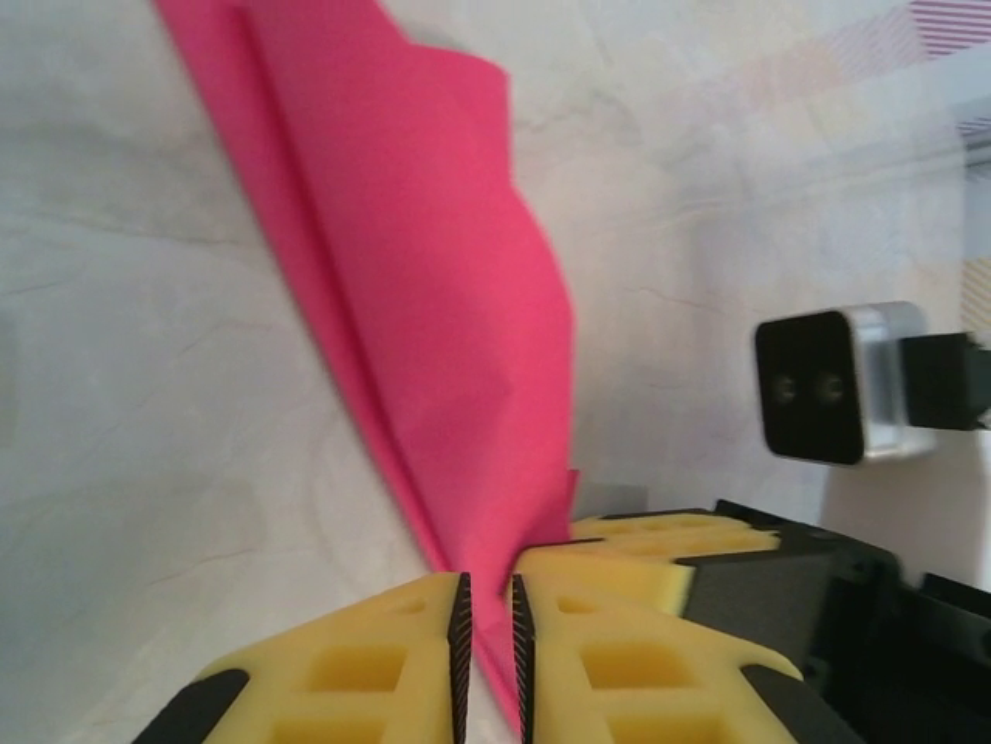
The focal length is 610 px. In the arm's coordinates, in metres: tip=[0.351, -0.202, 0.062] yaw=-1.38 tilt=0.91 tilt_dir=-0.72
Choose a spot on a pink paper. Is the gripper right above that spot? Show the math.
Pink paper: at (366, 138)
Where the gripper would land: (337, 557)
Gap right in the image ≈ -0.002 m
Gap up in the image ≈ 0.082 m
Image right, in the arm's axes = (cos(yaw), sin(yaw)) = (cos(-1.38), sin(-1.38)) = (0.190, -0.982)
Image up, in the arm's axes = (-sin(yaw), cos(yaw)) = (0.982, 0.190)
Move = gap right × image right + gap up × image up = -0.002 × (0.190, -0.982) + 0.082 × (0.982, 0.190) = (0.080, 0.018) m
New position = tip + move = (0.351, -0.202) + (0.080, 0.018) = (0.431, -0.184) m
Length of the move = √(0.080² + 0.018²) = 0.082 m
Lined up (within 0.02 m)? 0.082 ≥ 0.02, so no
